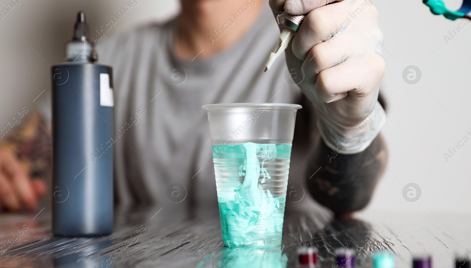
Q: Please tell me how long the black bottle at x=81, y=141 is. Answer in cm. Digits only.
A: 18.9
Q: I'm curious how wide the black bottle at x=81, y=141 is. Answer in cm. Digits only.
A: 4.9
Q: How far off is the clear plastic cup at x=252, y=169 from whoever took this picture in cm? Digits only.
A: 35.0
